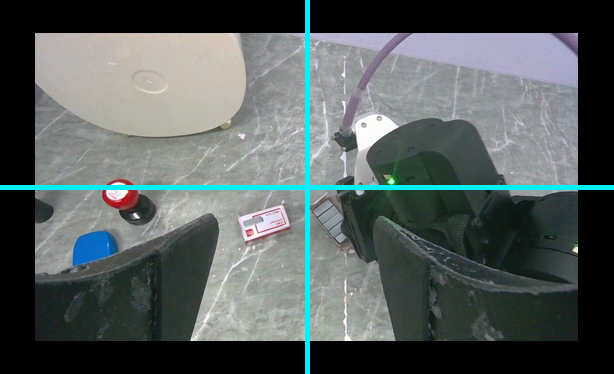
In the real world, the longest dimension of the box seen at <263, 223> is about 6.6 centimeters.
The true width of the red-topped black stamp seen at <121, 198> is 3.3 centimeters.
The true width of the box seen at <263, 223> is 3.7 centimeters.
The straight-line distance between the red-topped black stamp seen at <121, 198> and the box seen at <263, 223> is 17.7 centimeters.
